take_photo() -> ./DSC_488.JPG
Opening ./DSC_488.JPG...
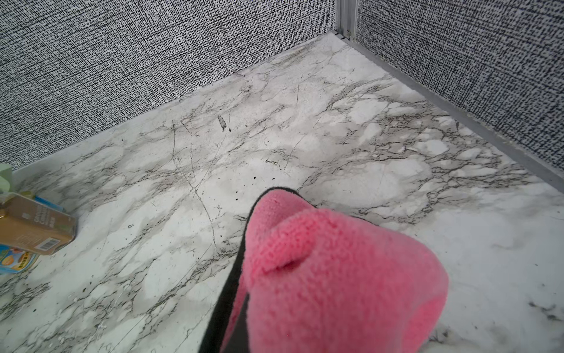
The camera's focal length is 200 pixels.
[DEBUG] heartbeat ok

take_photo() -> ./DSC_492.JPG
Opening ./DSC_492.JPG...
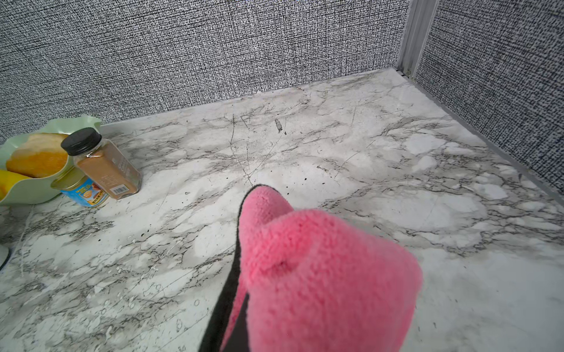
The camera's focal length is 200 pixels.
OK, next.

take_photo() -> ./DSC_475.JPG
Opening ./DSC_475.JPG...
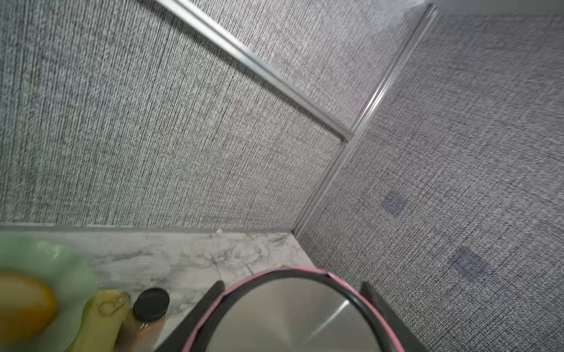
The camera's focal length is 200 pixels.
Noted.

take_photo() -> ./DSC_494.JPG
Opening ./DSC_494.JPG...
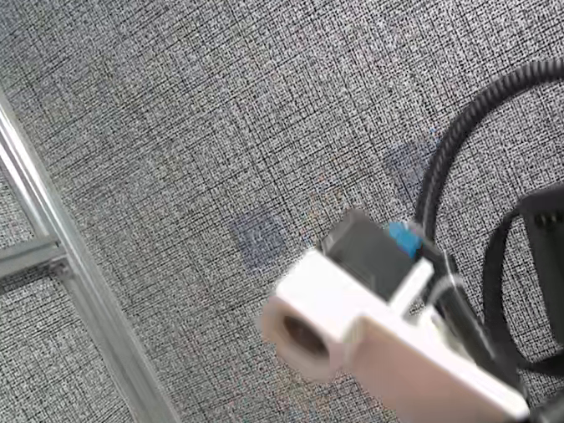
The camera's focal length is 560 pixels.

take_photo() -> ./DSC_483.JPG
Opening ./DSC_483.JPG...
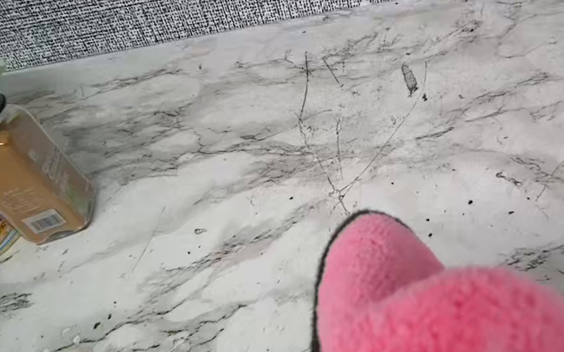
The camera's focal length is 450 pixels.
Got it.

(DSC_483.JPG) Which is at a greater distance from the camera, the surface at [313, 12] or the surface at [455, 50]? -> The surface at [313, 12].
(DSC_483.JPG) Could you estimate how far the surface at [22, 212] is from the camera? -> 365 mm.
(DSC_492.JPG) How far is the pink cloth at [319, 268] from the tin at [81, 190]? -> 403 mm.
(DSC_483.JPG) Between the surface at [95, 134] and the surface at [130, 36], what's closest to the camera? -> The surface at [95, 134].
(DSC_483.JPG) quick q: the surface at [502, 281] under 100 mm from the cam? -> Yep.
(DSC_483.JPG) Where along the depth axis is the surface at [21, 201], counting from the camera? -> 358 mm.
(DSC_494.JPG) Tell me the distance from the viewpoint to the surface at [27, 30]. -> 836 mm.
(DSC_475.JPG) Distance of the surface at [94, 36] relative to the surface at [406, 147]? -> 808 mm.
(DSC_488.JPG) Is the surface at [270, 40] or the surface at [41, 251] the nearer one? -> The surface at [41, 251].
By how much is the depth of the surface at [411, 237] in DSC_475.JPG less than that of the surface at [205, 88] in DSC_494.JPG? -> 145 mm.
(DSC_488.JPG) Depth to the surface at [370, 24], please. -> 428 mm.
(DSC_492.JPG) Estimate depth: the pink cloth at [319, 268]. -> 56 mm.
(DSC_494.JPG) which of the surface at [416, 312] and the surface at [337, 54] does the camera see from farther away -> The surface at [337, 54].
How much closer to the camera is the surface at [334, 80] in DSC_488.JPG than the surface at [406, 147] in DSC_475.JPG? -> 312 mm.
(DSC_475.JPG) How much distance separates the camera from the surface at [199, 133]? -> 500 mm.
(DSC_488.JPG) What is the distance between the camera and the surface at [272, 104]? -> 362 mm.
